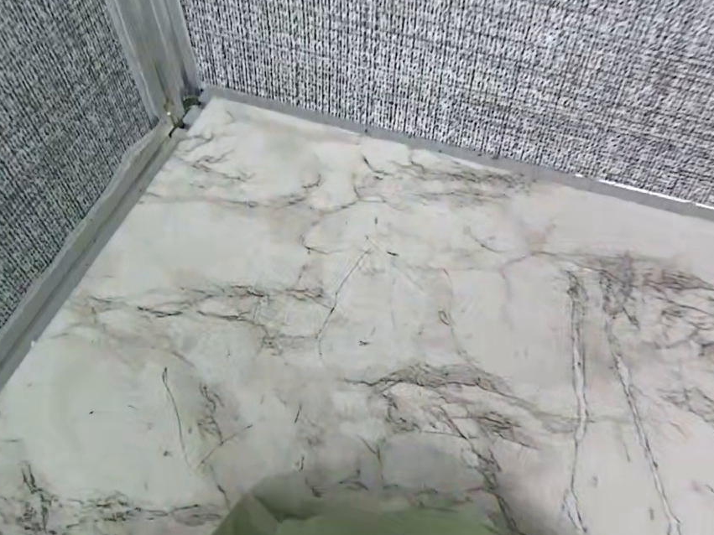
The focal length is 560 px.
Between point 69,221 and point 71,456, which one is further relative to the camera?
point 69,221

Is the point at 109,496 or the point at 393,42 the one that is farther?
the point at 393,42

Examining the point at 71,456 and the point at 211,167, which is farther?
the point at 211,167

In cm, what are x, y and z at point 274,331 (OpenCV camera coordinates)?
(-5.3, 4.2, 37.9)

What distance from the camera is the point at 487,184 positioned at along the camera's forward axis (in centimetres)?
45.2

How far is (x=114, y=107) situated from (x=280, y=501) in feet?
1.188

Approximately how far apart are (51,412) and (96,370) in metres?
0.032

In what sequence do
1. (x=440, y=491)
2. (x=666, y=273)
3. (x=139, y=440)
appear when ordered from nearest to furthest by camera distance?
(x=440, y=491) → (x=139, y=440) → (x=666, y=273)

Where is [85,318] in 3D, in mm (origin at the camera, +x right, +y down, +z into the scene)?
(-177, 33, 387)

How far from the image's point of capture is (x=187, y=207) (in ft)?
1.447

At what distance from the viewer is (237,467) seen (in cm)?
32.7

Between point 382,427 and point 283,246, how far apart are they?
5.87 inches

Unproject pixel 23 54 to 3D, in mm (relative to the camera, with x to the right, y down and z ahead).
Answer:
(-228, -136, 417)

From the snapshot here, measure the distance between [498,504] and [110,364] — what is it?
0.253 metres

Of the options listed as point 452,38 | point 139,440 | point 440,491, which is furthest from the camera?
point 452,38

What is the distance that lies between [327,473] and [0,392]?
0.208 metres

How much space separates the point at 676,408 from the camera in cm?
34.0

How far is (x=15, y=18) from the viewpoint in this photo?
1.327ft

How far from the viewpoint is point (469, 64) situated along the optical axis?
457mm

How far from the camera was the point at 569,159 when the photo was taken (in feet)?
1.571

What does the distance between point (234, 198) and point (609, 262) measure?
11.34 inches

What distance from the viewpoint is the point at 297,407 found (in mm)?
347

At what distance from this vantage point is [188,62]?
0.535 m
